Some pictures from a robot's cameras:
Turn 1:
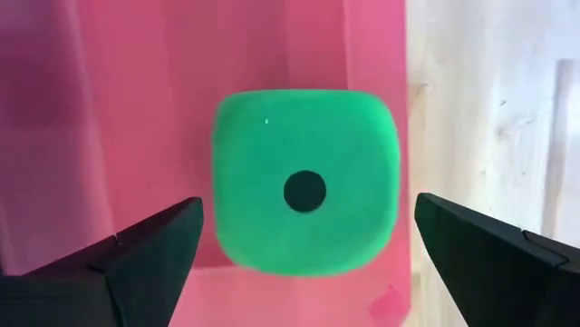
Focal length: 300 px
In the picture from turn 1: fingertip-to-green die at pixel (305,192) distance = 0.01 metres
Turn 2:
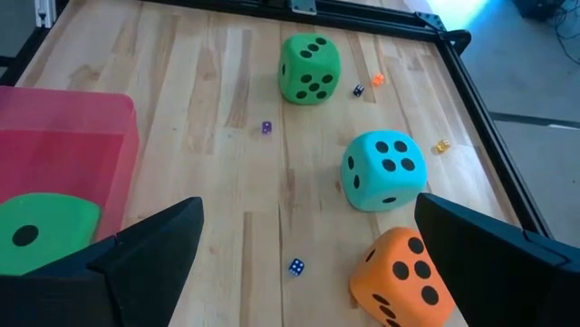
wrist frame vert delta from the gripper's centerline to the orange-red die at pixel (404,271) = down 0.14 metres
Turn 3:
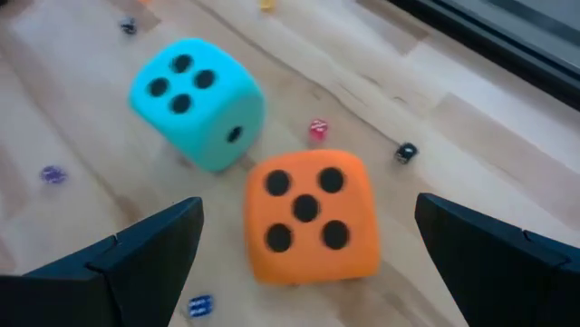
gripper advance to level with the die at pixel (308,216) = 0.06 metres
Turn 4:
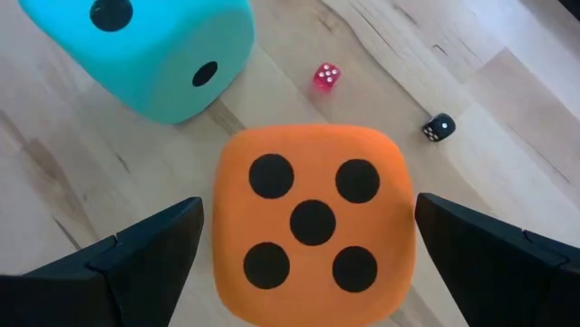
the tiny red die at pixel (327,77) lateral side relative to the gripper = right
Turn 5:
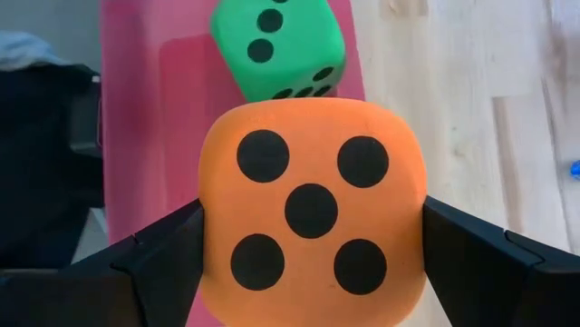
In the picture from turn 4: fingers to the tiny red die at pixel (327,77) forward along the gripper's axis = 0.10 metres
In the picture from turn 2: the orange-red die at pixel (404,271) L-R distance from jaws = right 0.10 metres
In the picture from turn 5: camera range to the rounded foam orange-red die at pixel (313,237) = 0.09 metres
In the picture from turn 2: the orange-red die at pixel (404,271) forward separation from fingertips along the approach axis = 0.13 metres
